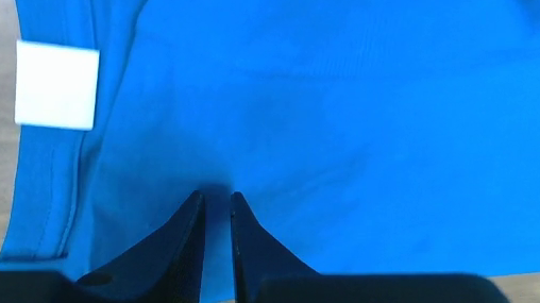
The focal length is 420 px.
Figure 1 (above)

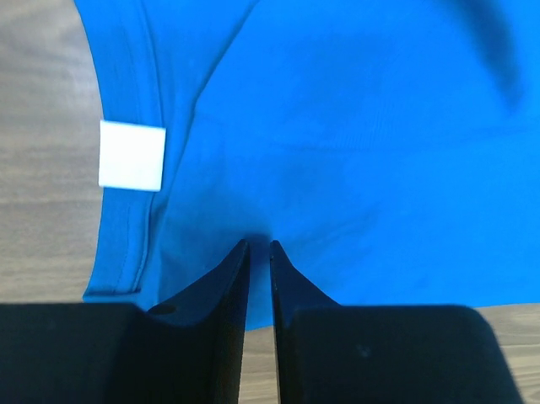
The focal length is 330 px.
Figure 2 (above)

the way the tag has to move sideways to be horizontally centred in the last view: right.
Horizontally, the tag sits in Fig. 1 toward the left.
